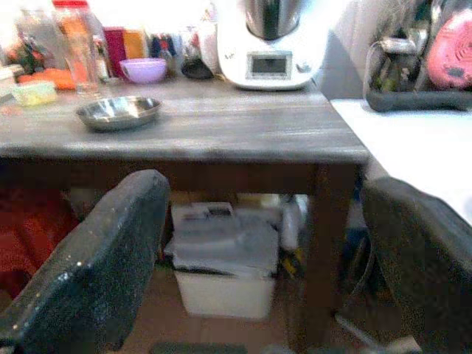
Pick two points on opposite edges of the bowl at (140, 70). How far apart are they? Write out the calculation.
True span ≈ 12.9 cm
Endpoints: (122, 70), (166, 70)
Span in pixels = 166 − 122 = 44 px
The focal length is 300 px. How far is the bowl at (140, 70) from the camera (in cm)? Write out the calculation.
Depth = focal length × true span / span in pixels = 300 × 12.9 / 44 = 88.0 cm
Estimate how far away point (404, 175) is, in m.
0.36
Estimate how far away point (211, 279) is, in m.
0.92
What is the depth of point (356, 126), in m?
0.54
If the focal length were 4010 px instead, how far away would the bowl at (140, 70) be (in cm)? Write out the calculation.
Depth = focal length × true span / span in pixels = 4010 × 12.9 / 44 = 1175.7 cm
